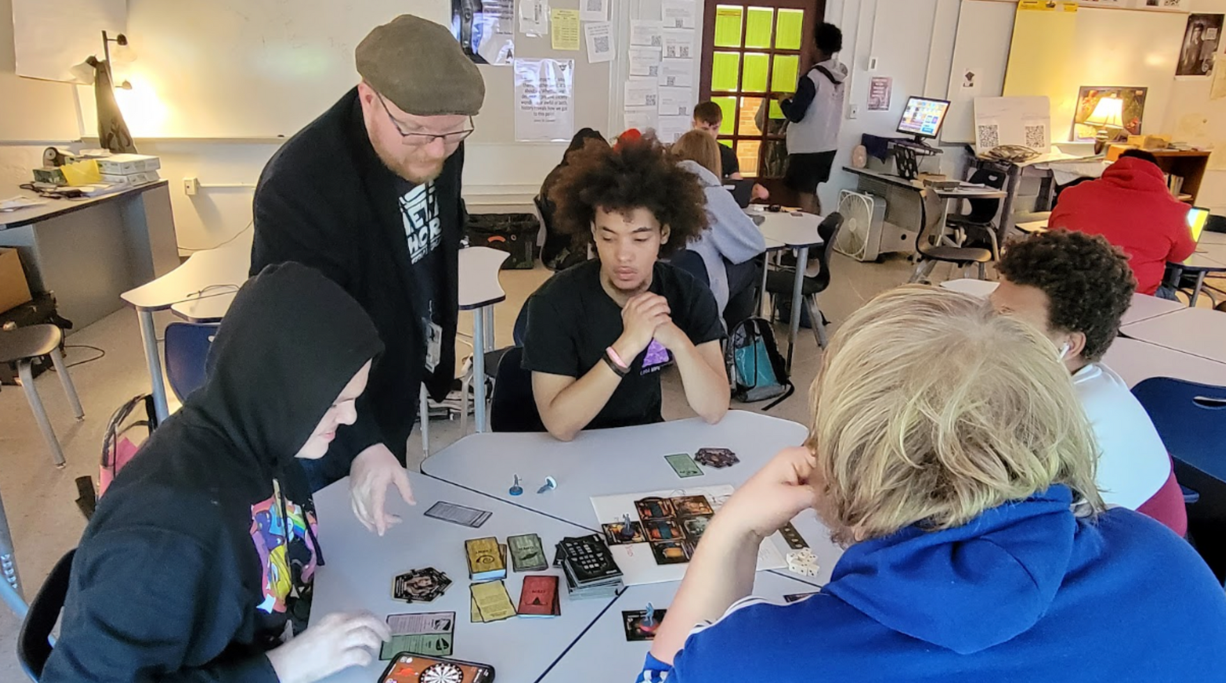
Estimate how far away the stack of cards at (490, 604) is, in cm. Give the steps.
Edge pixels: (470, 609), (515, 609)
Actual size ≈ 6.8 cm
Apparent size = 515 - 470 = 45 px
Focal length ≈ 790 px
Depth = focal length * actual size / apparent size = 790 * 6.8 / 45 = 119.4 cm
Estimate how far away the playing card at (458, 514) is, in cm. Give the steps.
Edge pixels: (428, 508), (487, 521)
Actual size ≈ 10.8 cm
Apparent size = sqrt((487 - 428)^2 + (521 - 508)^2) = 60 px
Depth = focal length * actual size / apparent size = 790 * 10.8 / 60 = 142.2 cm
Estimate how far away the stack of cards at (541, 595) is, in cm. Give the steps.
Edge pixels: (517, 604), (559, 604)
Actual size ≈ 6.4 cm
Apparent size = 559 - 517 = 42 px
Depth = focal length * actual size / apparent size = 790 * 6.4 / 42 = 120.4 cm
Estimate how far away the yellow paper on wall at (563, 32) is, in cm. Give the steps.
Edge pixels: (565, 8), (565, 50)
Actual size ≈ 30.4 cm
Apparent size = 50 - 8 = 42 px
Depth = focal length * actual size / apparent size = 790 * 30.4 / 42 = 571.8 cm
